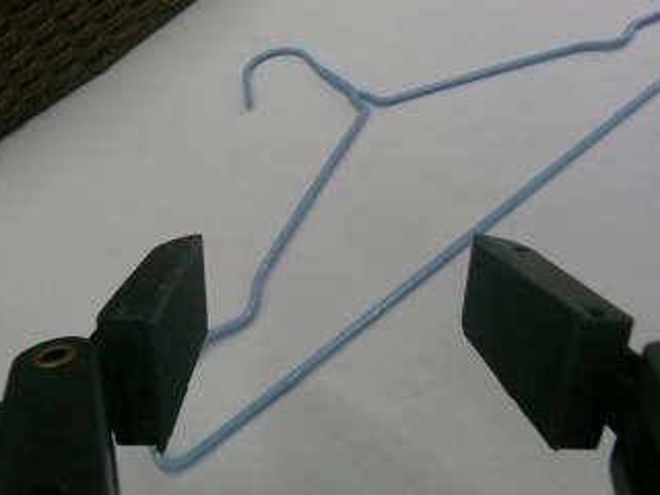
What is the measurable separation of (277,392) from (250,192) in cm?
11.3

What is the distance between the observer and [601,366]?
7.4 centimetres

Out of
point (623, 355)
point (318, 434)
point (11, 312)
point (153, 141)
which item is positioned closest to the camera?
point (623, 355)

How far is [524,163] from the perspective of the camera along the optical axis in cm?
24.1

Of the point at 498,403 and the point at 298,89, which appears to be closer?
the point at 498,403

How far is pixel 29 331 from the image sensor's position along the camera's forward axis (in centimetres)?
21.4

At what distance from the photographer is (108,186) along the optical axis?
26.3cm

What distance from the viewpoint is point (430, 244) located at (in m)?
0.22

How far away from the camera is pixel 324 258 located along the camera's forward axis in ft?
0.73

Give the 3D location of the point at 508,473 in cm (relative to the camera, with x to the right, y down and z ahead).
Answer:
(6.3, 8.1, 16.5)

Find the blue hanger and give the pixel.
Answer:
(442,260)

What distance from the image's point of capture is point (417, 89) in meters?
0.28

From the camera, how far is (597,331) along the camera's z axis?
0.237 feet

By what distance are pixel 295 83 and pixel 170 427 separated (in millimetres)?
263

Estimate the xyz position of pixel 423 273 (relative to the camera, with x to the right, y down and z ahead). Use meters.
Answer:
(0.043, 0.012, 0.212)

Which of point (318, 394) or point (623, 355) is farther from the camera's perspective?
point (318, 394)

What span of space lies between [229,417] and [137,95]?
0.24m

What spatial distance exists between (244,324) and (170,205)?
0.09 m
